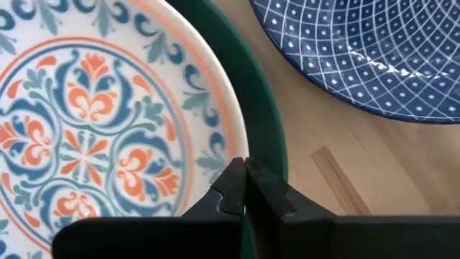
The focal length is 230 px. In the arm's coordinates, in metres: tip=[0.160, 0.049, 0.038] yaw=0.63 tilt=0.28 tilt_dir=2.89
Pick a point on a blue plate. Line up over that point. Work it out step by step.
Blue plate: pixel (374, 49)
Spot straight below the gripper: (254, 153)
Gap right in the image ≈ 0.065 m
Gap up in the image ≈ 0.058 m
Image right, in the arm's axes = (cos(yaw), sin(yaw)) = (cos(0.63), sin(0.63)) = (0.808, 0.589)
Image up, in the arm's axes = (-sin(yaw), cos(yaw)) = (-0.589, 0.808)
Move = gap right × image right + gap up × image up = 0.065 × (0.808, 0.589) + 0.058 × (-0.589, 0.808) = (0.018, 0.085) m
Target = tip + move = (0.160, 0.049) + (0.018, 0.085) = (0.178, 0.134) m
Length of the move = √(0.018² + 0.085²) = 0.087 m
Lined up already (within 0.02 m)? 0.087 ≥ 0.02, so no
